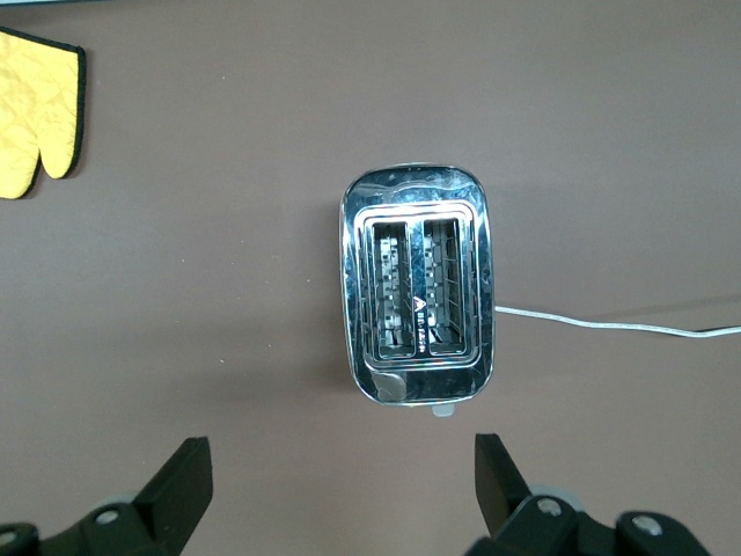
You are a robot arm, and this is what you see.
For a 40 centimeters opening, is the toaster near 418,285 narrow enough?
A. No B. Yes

B.

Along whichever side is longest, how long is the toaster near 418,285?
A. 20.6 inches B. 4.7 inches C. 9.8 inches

C.

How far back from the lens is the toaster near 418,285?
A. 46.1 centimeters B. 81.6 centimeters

A.

